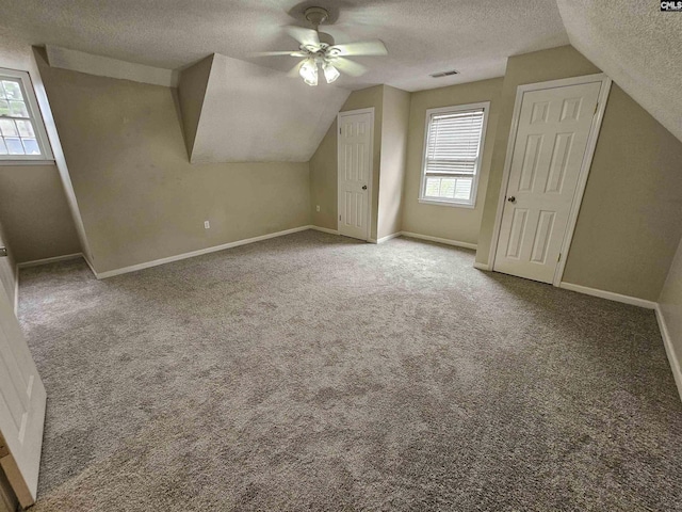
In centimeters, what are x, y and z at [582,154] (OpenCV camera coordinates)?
(231, -97, 272)

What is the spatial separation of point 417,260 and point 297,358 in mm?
2397

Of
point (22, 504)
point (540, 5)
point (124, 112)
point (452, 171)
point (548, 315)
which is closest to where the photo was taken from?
point (22, 504)

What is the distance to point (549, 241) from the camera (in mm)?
3059

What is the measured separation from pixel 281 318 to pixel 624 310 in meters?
3.14

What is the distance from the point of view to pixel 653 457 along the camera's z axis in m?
1.35

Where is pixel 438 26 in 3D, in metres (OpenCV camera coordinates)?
(0.77, -1.82, 2.26)

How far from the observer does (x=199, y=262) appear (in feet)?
12.8

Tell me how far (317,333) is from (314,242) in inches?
104

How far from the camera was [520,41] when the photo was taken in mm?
2520

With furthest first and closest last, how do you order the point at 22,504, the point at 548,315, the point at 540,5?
the point at 548,315 → the point at 540,5 → the point at 22,504

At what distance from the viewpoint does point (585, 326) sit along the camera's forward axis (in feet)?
7.81

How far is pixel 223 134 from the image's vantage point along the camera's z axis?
12.6ft

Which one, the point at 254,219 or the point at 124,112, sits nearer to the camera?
the point at 124,112

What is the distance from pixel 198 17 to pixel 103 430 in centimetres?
278

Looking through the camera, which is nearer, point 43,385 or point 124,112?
point 43,385

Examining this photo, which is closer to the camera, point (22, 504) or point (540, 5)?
point (22, 504)

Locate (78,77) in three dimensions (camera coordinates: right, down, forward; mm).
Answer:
(-2704, -1838, 2936)

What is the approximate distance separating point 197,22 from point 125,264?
2832mm

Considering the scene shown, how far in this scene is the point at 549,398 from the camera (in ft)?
5.51

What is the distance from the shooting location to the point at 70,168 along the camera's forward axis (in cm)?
304

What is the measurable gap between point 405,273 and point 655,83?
7.93ft

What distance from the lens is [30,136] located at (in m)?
3.65
